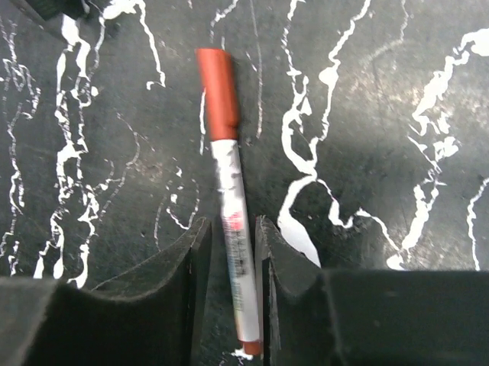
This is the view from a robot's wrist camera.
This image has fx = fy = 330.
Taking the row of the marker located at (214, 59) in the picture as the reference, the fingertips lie below it.
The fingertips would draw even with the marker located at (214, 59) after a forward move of 4.9 centimetres.
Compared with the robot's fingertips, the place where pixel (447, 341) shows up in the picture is lower.
